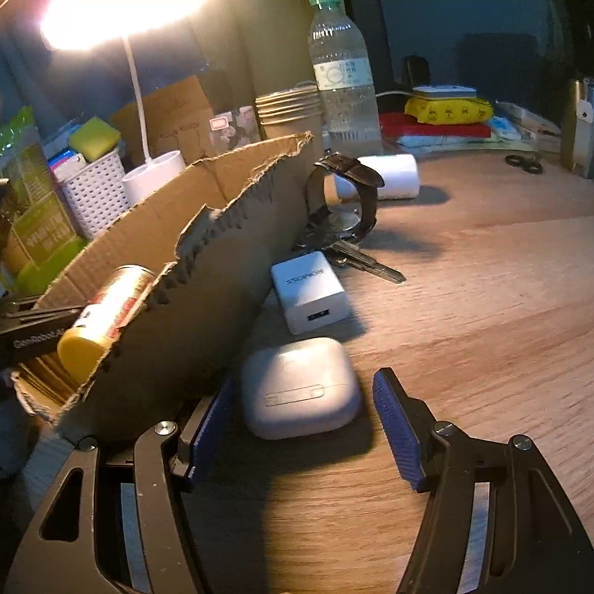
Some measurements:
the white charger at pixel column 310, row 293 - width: 3.4 centimeters
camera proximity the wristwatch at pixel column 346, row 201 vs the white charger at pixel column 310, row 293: the white charger
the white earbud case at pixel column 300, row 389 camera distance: 10.7 centimeters
